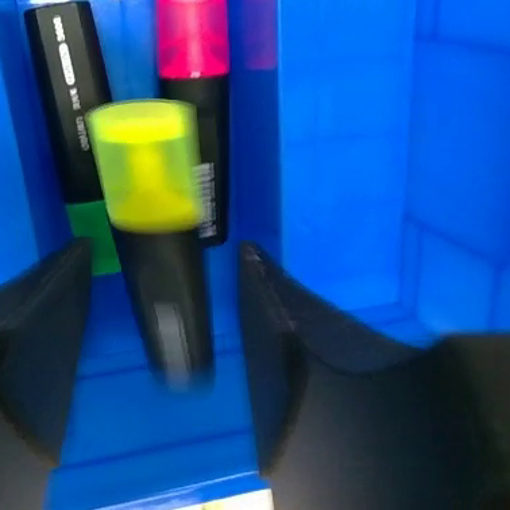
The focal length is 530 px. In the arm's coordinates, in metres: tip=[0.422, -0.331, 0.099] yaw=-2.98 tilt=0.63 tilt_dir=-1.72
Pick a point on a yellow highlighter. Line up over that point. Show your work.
Yellow highlighter: pixel (145, 139)
Where the gripper would land: (155, 235)
Error right in the picture ≈ -0.002 m
Error up in the picture ≈ 0.029 m
Picture right, in the arm's axes = (cos(yaw), sin(yaw)) = (cos(-2.98), sin(-2.98)) = (-0.987, -0.161)
Picture up, in the arm's axes = (-sin(yaw), cos(yaw)) = (0.161, -0.987)
Move = error right * picture right + error up * picture up = -0.002 * (-0.987, -0.161) + 0.029 * (0.161, -0.987) = (0.007, -0.028) m
Goal = tip + move = (0.422, -0.331) + (0.007, -0.028) = (0.429, -0.359) m
Length of the move = sqrt(0.007^2 + (-0.028)^2) = 0.029 m
Lined up before moving (within 0.02 m)? 0.029 >= 0.02, so no
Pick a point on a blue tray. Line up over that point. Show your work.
Blue tray: pixel (421, 4)
Where the gripper would land: (155, 235)
Error right in the picture ≈ 0.121 m
Error up in the picture ≈ 0.070 m
Picture right, in the arm's axes = (cos(yaw), sin(yaw)) = (cos(-2.98), sin(-2.98)) = (-0.987, -0.161)
Picture up, in the arm's axes = (-sin(yaw), cos(yaw)) = (0.161, -0.987)
Move = error right * picture right + error up * picture up = 0.121 * (-0.987, -0.161) + 0.070 * (0.161, -0.987) = (-0.108, -0.089) m
Goal = tip + move = (0.422, -0.331) + (-0.108, -0.089) = (0.314, -0.420) m
Length of the move = sqrt((-0.108)^2 + (-0.089)^2) = 0.140 m
Lined up before moving (within 0.02 m)? 0.140 >= 0.02, so no
